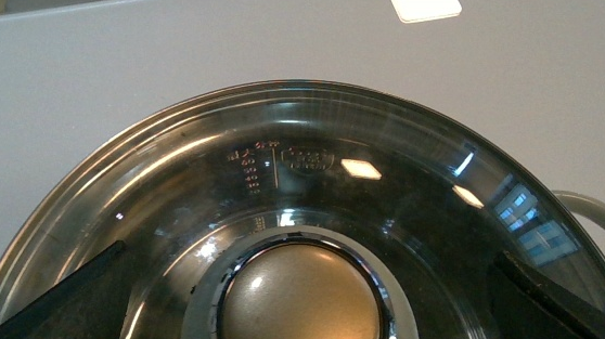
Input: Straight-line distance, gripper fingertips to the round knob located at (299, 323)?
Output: 0.016 m.
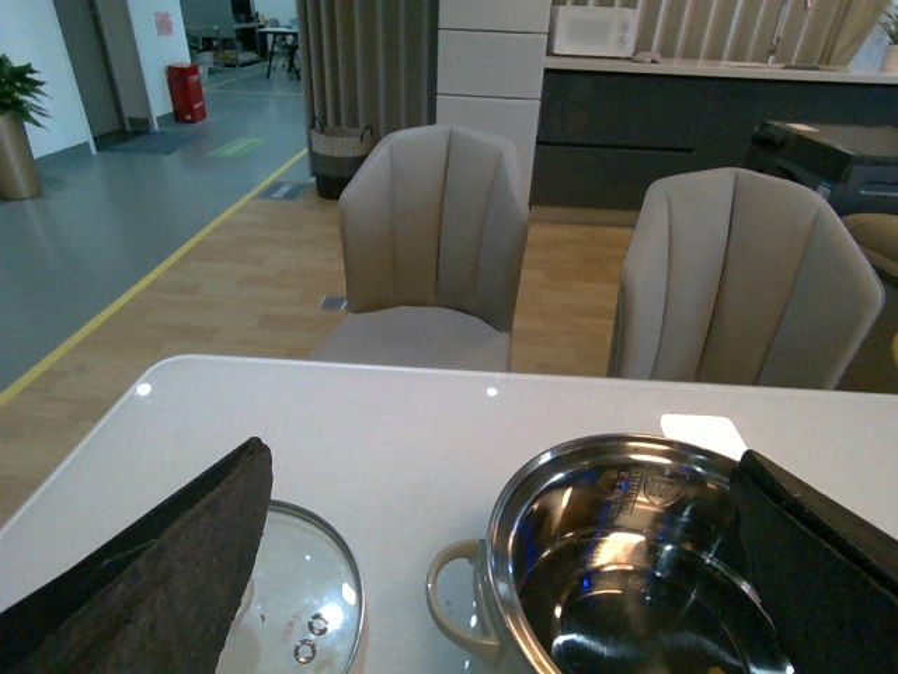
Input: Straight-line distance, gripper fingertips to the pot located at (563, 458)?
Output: 0.332 m.
